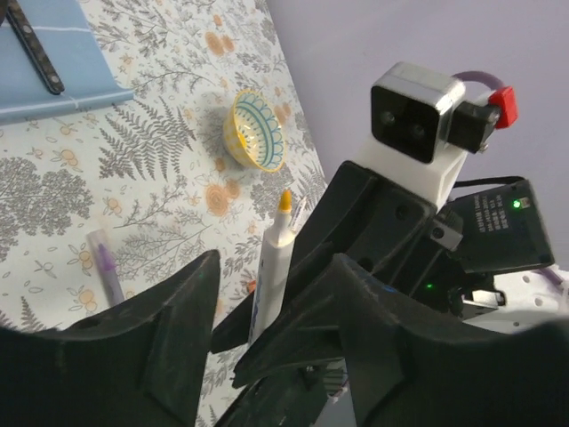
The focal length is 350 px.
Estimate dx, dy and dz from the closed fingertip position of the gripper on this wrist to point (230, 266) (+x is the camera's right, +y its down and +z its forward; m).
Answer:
(-0.062, 0.049, 0.321)

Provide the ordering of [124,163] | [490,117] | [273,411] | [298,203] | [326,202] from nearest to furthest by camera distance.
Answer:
[490,117] < [326,202] < [124,163] < [273,411] < [298,203]

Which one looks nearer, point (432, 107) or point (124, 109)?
point (432, 107)

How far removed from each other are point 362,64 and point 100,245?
0.642 metres

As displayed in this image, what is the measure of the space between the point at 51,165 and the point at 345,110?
61.8 centimetres

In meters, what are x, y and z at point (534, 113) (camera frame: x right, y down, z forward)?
(0.464, -0.186, 0.621)

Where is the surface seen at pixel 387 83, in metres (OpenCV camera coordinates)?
(0.056, -0.068, 0.176)

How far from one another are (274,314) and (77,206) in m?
0.250

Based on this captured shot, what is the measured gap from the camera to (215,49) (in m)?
0.553

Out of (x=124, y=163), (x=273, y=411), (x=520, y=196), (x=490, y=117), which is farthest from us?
(x=273, y=411)

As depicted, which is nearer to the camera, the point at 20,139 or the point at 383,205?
the point at 383,205

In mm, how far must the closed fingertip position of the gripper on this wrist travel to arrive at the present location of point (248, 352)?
44

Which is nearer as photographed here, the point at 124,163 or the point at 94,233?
the point at 94,233

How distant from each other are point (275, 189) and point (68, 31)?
35.9cm

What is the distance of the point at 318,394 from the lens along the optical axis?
575 millimetres

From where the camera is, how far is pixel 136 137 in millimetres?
391

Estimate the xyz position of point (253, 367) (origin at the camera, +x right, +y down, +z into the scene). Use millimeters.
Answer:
(-10, 67, 154)

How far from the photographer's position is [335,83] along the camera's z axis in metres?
0.771

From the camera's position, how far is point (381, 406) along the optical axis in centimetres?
6.5

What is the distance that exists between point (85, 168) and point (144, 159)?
0.071 m

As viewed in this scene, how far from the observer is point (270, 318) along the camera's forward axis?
0.158 meters

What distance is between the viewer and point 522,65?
0.613 metres

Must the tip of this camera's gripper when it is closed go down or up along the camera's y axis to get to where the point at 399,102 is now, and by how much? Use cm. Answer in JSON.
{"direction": "up", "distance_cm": 7.5}

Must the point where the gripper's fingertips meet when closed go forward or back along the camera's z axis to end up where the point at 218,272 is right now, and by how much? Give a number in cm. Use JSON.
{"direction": "back", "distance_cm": 3.5}

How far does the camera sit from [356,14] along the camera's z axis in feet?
2.348

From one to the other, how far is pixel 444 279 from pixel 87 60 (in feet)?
1.315

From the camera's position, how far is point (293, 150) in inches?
27.37
